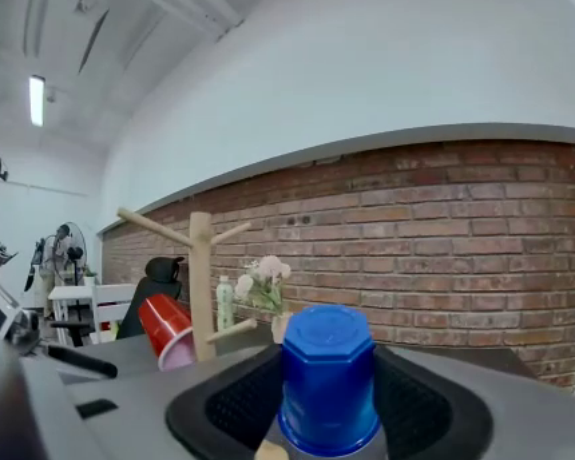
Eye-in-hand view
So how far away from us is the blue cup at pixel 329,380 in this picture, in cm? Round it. 9 cm
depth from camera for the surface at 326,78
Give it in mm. 675 mm
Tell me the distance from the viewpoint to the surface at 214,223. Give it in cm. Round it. 114 cm
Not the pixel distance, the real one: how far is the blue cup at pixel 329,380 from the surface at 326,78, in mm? 896 mm
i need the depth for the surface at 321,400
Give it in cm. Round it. 9 cm
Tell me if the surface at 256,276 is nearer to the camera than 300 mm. No
